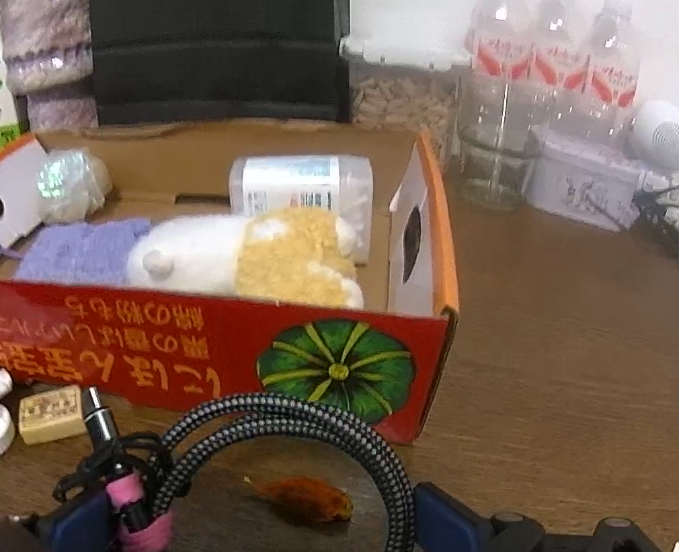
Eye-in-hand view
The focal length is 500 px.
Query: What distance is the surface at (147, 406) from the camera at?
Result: 8.4 in
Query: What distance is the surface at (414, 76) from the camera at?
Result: 17.1 in
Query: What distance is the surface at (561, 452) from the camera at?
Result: 8.3 in
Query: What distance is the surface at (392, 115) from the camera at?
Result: 18.0 in
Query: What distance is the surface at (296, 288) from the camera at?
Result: 8.3 in
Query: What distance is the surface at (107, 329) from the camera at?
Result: 7.3 in
